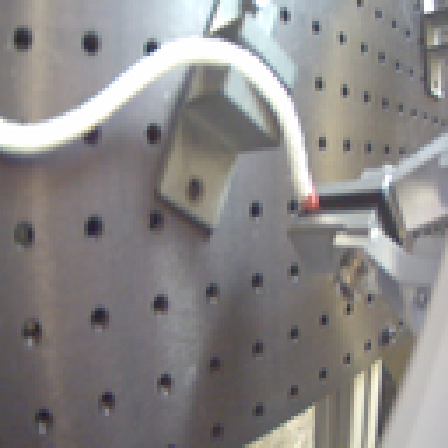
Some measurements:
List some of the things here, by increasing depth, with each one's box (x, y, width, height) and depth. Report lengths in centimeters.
- gray metal bracket: [158, 0, 136, 231]; 13.7 cm
- gray metal bracket: [424, 0, 24, 98]; 28.4 cm

